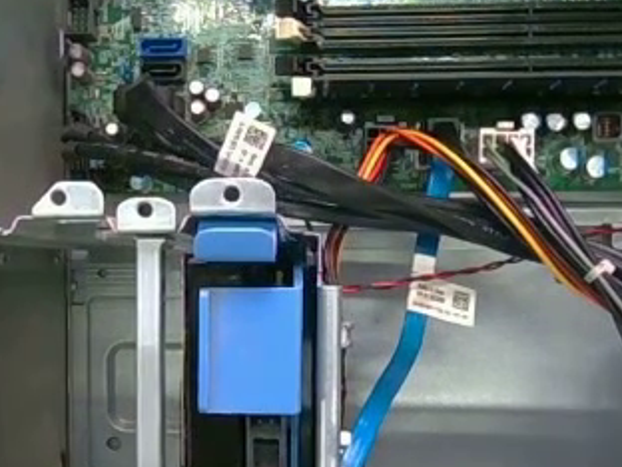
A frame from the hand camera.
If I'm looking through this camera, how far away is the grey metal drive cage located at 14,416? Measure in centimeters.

It's about 24.1 cm away.

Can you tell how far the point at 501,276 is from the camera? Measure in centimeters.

About 32.1 cm from the camera.

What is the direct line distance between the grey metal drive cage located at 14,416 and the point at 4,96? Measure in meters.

I'd say 0.100 m.

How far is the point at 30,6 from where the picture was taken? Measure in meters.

Somewhere near 0.262 m.

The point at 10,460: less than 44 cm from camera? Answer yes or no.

yes

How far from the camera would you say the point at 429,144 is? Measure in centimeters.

26.7 cm, roughly.

